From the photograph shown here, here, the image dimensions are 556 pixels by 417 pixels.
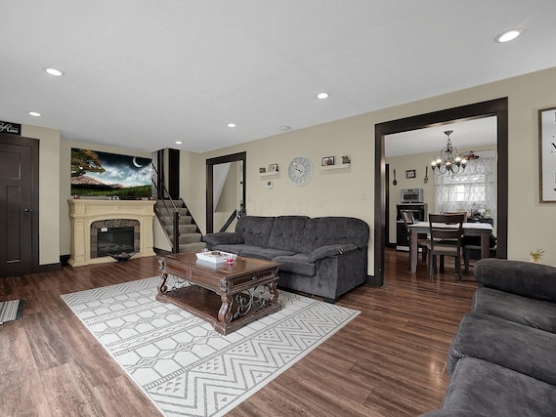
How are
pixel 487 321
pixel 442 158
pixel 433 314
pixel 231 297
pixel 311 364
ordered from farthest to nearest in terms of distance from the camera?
pixel 442 158
pixel 433 314
pixel 231 297
pixel 311 364
pixel 487 321

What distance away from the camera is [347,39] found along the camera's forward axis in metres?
2.33

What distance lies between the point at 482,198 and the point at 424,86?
5.12m

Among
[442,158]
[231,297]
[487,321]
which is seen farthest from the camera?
[442,158]

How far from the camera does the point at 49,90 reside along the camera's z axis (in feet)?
10.5

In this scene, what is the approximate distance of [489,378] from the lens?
41.9 inches

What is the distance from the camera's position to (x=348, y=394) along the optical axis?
1.73 m

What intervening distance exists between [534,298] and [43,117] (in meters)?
6.23

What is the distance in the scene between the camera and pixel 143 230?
616 cm

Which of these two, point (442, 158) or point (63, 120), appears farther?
point (442, 158)

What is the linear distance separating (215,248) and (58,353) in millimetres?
2658

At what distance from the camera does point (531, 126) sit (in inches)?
118

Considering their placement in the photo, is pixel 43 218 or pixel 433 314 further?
pixel 43 218

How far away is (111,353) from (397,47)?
349 cm

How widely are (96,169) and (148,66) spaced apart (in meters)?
4.20

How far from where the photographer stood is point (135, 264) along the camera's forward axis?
5.38 metres

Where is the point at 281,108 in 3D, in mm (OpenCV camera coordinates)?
(48, -1433, 3964)

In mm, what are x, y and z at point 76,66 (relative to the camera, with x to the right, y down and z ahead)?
(-2009, -1411, 2665)

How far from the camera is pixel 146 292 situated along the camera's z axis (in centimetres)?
361

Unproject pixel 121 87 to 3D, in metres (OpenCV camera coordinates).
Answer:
(-1.83, -1.42, 3.15)

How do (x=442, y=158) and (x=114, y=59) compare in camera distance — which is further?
(x=442, y=158)

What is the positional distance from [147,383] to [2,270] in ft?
14.5

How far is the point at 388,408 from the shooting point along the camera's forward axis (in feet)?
5.27
